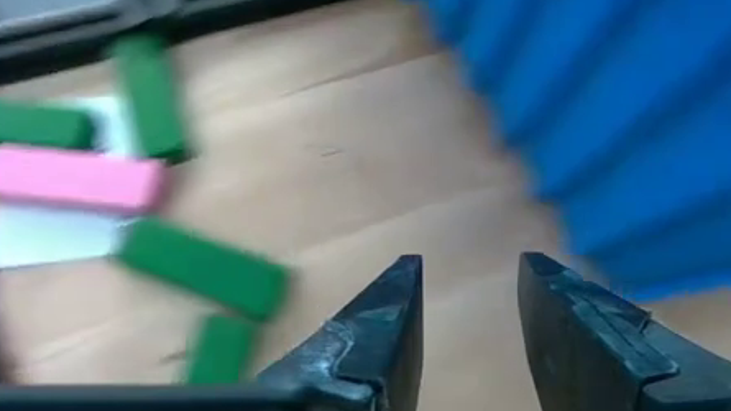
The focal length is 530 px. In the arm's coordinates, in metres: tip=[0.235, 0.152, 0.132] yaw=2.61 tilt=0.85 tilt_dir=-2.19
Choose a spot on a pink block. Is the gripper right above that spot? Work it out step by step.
Pink block: at (69, 178)
Where the gripper would land: (421, 384)
Gap right in the image ≈ -0.163 m
Gap up in the image ≈ 0.083 m
Image right, in the arm's axes = (cos(yaw), sin(yaw)) = (cos(2.61), sin(2.61)) = (-0.862, 0.507)
Image up, in the arm's axes = (-sin(yaw), cos(yaw)) = (-0.507, -0.862)
Move = gap right × image right + gap up × image up = -0.163 × (-0.862, 0.507) + 0.083 × (-0.507, -0.862) = (0.098, -0.154) m
New position = tip + move = (0.235, 0.152) + (0.098, -0.154) = (0.333, -0.002) m
Length of the move = √(0.098² + (-0.154)²) = 0.183 m
Lined up (within 0.02 m)? 0.183 ≥ 0.02, so no
